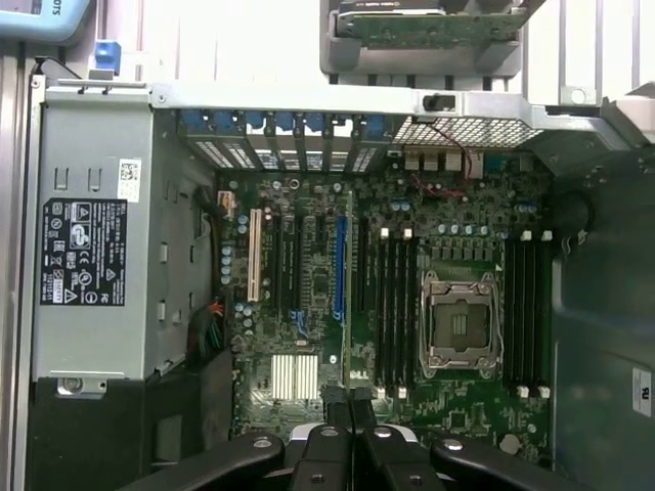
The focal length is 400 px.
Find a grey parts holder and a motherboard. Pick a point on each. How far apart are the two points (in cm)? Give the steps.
Grey parts holder: pixel (344, 53), depth ≈ 39.3 cm
Motherboard: pixel (394, 281), depth ≈ 38.9 cm
Gap in the image plane ≈ 22.8 cm
Depth gap = 39.3 - 38.9 = 0.4 cm
Total distance = √(gap in the image plane² + depth gap²) = √(22.8² + 0.4²) = 22.8 cm
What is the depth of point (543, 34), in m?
0.421
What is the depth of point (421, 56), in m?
0.406
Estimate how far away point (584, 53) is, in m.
0.421
